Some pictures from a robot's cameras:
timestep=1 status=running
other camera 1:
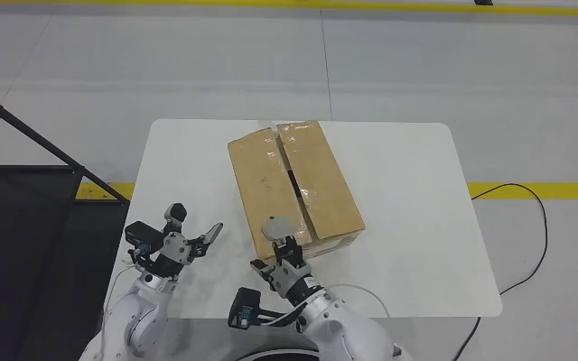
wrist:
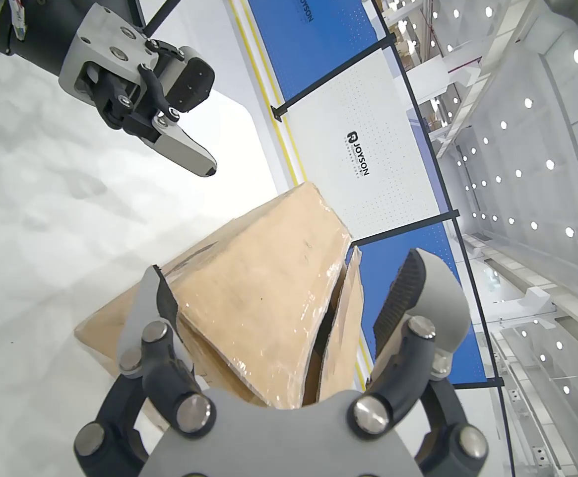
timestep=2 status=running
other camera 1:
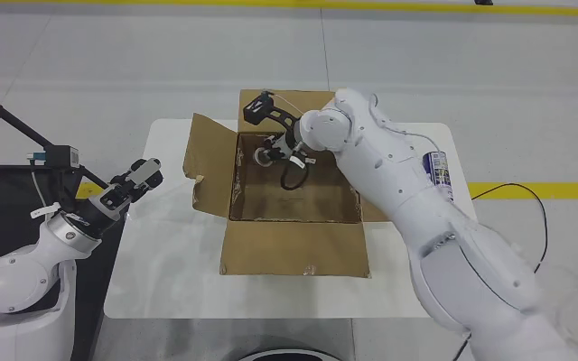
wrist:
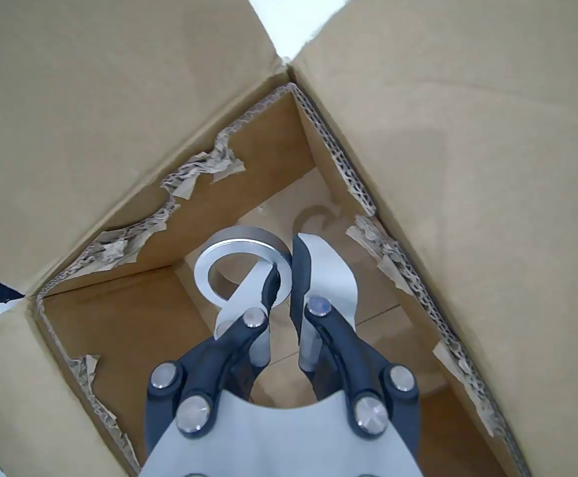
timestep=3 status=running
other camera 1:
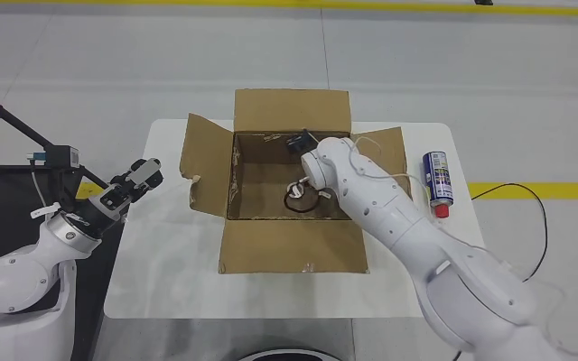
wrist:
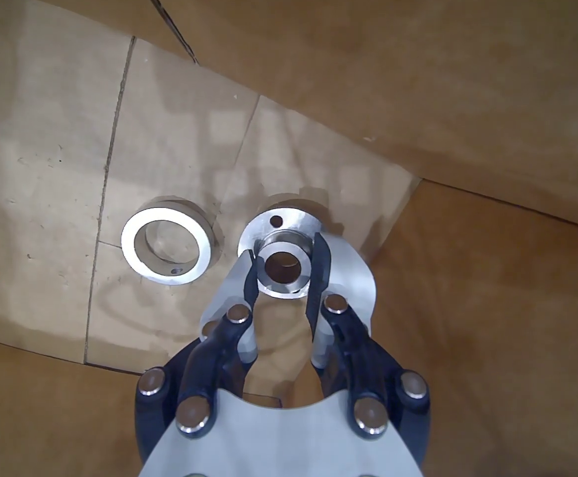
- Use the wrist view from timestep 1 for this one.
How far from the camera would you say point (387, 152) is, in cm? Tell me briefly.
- The depth is 203 centimeters.
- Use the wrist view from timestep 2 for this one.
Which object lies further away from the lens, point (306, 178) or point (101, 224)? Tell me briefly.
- Point (306, 178) is deeper.
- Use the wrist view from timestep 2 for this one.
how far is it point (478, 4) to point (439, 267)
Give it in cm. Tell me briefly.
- About 10 centimeters.
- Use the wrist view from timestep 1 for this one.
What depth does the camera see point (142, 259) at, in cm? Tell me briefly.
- Roughly 30 centimeters.
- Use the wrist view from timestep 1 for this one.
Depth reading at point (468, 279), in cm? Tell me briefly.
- 192 centimeters, roughly.
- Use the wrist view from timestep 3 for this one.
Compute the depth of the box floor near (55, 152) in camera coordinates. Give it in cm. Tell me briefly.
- About 12 centimeters from the camera.
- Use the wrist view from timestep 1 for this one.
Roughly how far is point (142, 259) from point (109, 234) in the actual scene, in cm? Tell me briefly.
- I'd say 4 centimeters.
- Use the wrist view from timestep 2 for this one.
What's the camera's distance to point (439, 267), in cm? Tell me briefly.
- That's 10 centimeters.
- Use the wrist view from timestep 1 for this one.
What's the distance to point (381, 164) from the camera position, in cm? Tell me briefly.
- 207 centimeters, roughly.
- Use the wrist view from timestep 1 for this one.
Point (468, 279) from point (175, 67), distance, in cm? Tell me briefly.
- About 238 centimeters, straight-line.
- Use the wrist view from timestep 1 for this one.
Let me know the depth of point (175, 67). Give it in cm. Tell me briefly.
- Close to 22 centimeters.
